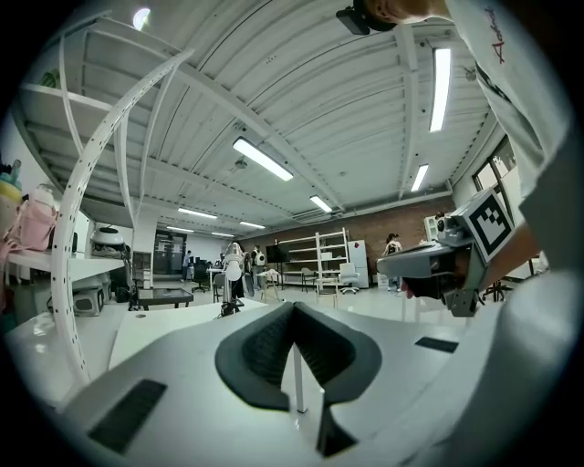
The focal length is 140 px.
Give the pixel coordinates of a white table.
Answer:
(164,329)

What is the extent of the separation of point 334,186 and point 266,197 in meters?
1.921

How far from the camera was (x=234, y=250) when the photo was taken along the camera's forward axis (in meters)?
0.431

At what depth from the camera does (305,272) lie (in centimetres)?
431.4

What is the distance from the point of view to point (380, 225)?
4077 mm

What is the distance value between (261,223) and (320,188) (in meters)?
3.050

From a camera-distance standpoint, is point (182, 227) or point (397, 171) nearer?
point (397, 171)

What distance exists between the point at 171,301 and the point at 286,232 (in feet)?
16.416

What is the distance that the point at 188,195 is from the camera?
10.724 ft

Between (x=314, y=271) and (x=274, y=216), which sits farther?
(x=274, y=216)

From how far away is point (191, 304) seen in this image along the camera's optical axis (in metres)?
2.658

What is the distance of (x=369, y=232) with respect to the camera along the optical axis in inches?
166.72

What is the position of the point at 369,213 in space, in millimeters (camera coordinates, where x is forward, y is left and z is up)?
(4345, -2768, 583)

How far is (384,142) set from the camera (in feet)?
6.198

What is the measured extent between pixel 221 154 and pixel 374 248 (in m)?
4.837

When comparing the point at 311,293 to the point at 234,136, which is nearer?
the point at 234,136

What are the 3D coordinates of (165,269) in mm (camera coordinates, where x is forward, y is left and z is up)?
(3883, 4452, -1407)

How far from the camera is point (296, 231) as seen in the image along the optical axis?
18.632ft

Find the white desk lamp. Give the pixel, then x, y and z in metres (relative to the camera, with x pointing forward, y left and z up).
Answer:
(232, 273), at (0.398, 0.176, -0.132)
